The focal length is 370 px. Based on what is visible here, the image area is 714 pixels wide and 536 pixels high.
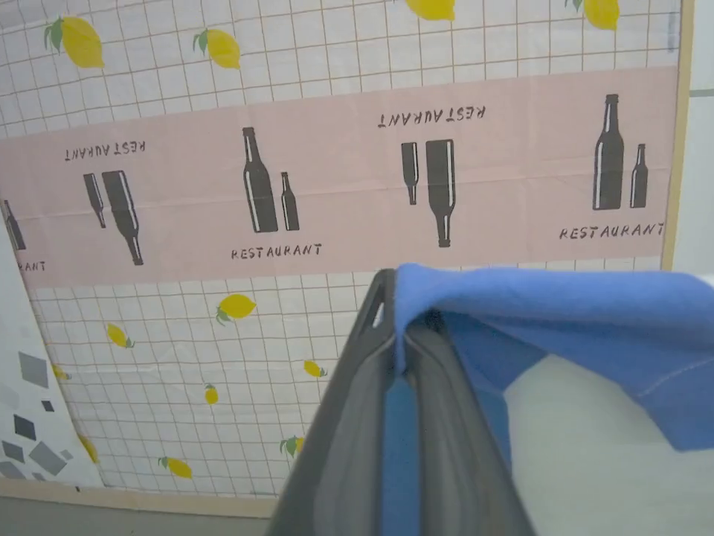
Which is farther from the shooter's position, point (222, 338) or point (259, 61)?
point (222, 338)

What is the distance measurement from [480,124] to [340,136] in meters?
0.234

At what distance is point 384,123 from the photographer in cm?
59.8

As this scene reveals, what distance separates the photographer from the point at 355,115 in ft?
1.969

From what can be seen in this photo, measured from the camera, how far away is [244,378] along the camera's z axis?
2.592 ft

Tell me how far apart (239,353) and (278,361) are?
8.4 cm

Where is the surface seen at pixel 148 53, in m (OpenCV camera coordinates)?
(-0.352, -0.362, 0.616)

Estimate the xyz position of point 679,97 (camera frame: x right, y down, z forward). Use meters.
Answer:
(0.513, -0.271, 0.519)

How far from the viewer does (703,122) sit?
0.586 m

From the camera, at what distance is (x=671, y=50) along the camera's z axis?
0.501 m

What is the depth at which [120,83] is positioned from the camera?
0.638 m

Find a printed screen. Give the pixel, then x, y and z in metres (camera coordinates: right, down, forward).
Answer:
(326, 164), at (-0.053, -0.181, 0.631)

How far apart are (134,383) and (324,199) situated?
60.2cm

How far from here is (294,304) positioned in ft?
2.366

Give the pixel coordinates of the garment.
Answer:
(580, 313)

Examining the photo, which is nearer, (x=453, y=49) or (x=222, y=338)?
(x=453, y=49)

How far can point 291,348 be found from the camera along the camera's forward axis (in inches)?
29.57

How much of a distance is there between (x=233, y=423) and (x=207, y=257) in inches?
14.99

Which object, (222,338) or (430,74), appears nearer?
(430,74)
